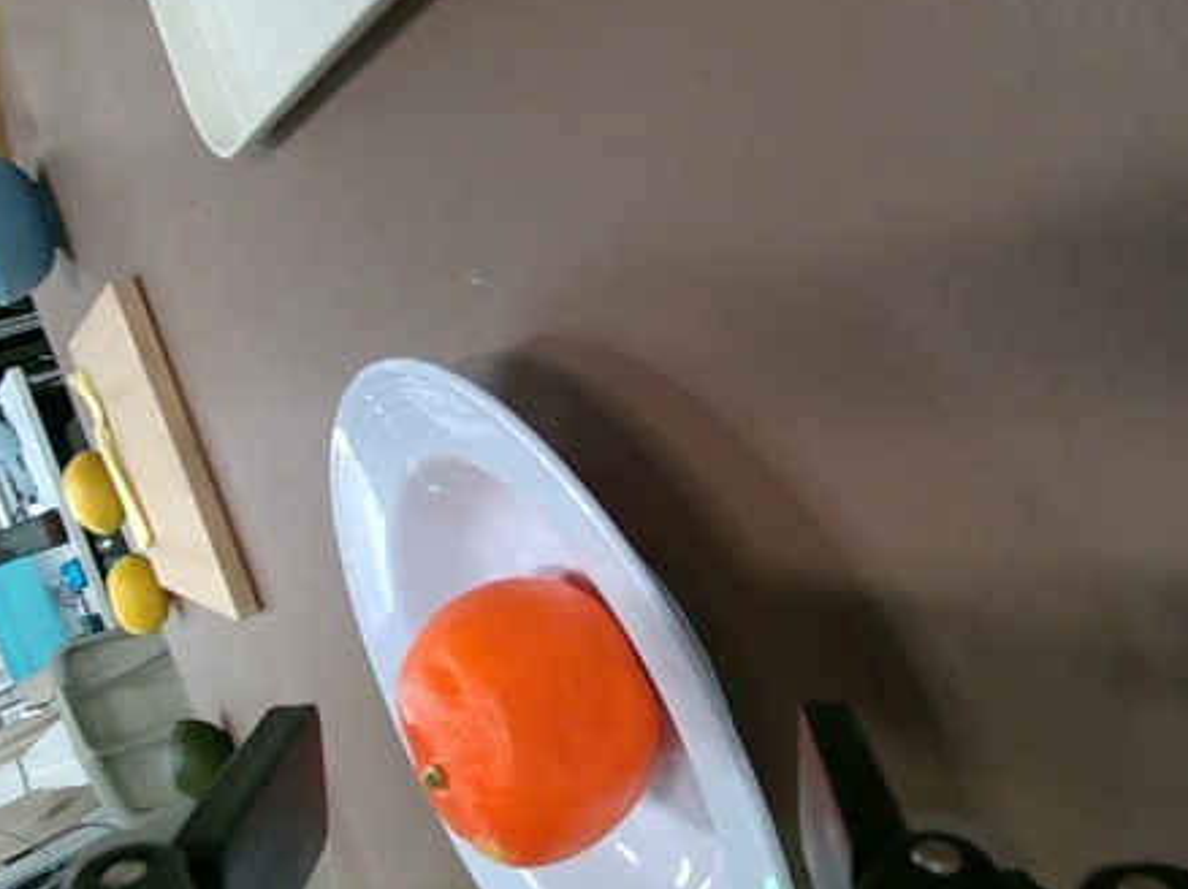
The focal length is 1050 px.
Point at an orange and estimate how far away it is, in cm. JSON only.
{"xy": [524, 692], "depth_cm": 25.1}
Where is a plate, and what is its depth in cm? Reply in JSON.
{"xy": [451, 500], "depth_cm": 31.9}
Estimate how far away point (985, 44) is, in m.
0.15
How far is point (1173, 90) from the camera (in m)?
0.13
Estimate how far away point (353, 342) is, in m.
0.40
